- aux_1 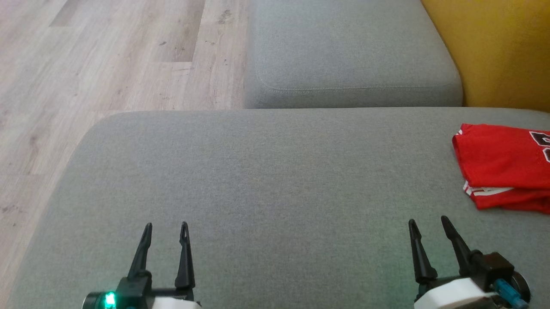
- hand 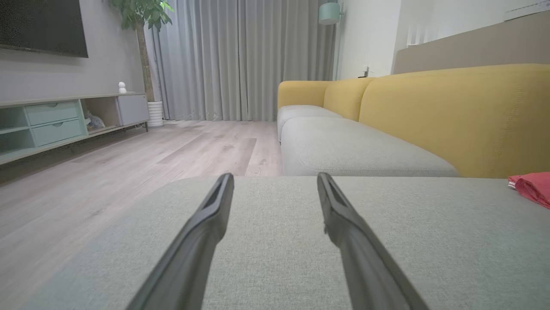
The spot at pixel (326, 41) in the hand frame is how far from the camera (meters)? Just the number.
3.48
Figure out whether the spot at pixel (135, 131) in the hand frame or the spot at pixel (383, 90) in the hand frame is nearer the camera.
spot at pixel (383, 90) in the hand frame
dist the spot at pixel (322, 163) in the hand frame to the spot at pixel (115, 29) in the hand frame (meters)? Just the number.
3.34
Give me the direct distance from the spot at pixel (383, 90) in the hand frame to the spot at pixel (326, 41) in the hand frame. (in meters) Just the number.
2.68
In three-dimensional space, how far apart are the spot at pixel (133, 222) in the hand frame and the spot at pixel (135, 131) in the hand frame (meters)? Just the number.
3.04
